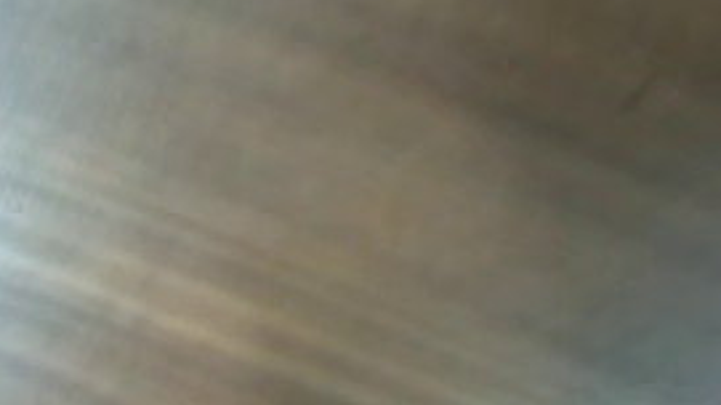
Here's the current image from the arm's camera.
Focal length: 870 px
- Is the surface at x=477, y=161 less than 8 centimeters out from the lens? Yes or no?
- no
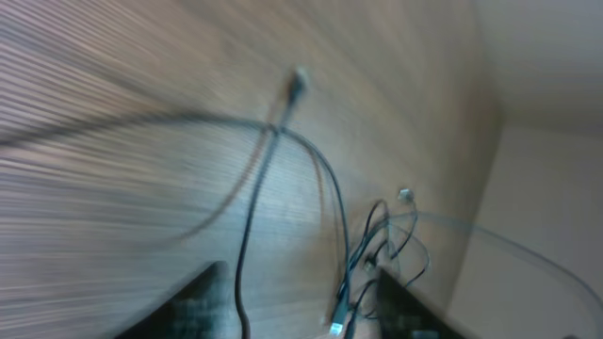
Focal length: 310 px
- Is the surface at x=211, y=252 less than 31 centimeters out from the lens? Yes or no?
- yes
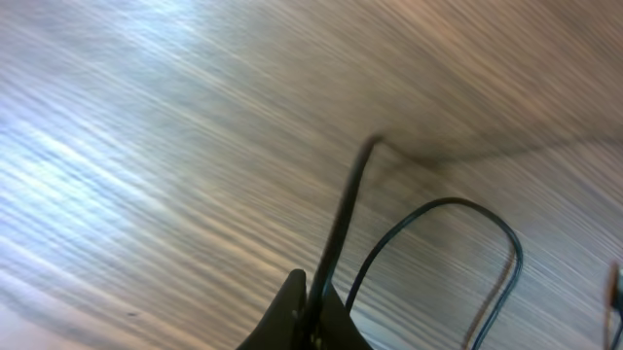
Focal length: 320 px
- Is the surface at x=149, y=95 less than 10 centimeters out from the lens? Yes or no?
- no
